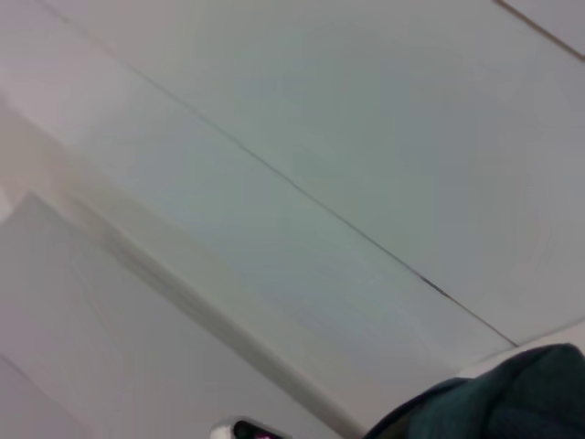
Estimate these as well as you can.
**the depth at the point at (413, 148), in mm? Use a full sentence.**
The estimated depth of the point at (413, 148) from the camera is 565 millimeters.

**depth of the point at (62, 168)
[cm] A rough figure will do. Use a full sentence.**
Along the camera's viewing axis, the point at (62, 168) is 115 centimeters out.

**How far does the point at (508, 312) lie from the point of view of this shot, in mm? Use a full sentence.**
The point at (508, 312) sits 673 millimeters from the camera.

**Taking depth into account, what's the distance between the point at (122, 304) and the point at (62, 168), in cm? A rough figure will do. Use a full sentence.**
The direct distance between the point at (122, 304) and the point at (62, 168) works out to 36 centimeters.

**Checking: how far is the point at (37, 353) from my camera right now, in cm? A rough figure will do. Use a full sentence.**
The depth of the point at (37, 353) is 130 centimeters.

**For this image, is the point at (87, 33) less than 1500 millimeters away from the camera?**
Yes

